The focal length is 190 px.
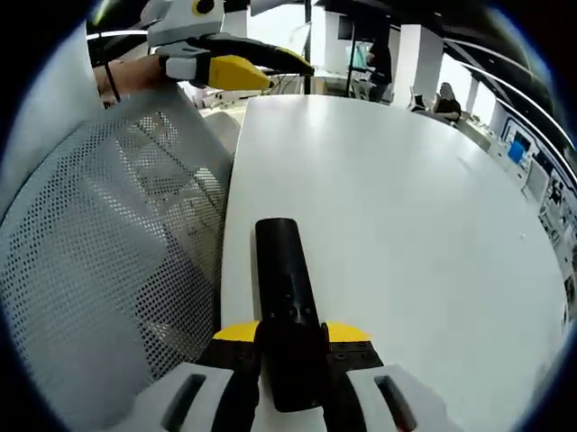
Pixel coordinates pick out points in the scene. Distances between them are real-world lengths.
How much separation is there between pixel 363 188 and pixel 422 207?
0.087 meters

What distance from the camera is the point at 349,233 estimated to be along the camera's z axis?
0.178 metres

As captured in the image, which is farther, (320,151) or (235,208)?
(320,151)

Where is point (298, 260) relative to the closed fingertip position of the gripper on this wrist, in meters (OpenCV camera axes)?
(-0.005, -0.035, 0.003)

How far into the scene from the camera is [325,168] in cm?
24.7

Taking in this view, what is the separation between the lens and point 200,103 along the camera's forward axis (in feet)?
9.436

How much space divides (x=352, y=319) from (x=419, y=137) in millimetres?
524

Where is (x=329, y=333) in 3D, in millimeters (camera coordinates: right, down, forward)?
(21, 54, 88)

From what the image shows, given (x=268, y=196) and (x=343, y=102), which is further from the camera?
(x=343, y=102)

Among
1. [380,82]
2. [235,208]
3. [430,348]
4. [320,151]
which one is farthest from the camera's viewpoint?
[380,82]

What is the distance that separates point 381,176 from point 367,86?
214.8cm

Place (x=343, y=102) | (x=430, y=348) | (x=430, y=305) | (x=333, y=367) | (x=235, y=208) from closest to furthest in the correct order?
(x=333, y=367), (x=430, y=348), (x=430, y=305), (x=235, y=208), (x=343, y=102)

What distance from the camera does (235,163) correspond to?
0.828 ft

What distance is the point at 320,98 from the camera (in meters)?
0.563

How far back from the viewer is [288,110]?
17.12 inches

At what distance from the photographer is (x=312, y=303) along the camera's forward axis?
4.57 inches

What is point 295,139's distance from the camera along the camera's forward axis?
1.000 feet

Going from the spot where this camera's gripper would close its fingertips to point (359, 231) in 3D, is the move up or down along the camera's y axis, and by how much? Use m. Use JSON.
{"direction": "up", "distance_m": 0.054}

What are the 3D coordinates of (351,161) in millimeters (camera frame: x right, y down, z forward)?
(92, -105, 263)

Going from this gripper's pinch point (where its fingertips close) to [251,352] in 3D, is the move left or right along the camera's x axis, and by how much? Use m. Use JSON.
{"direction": "left", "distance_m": 0.029}

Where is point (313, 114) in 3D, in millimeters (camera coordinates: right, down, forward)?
(58, -294, 413)

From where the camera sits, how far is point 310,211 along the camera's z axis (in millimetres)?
196

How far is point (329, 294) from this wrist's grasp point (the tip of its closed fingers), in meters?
0.024

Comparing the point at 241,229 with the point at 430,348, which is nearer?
the point at 430,348

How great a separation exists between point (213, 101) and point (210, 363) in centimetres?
409.7

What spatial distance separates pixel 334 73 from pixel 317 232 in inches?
114.02

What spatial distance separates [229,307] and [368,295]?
11.0cm
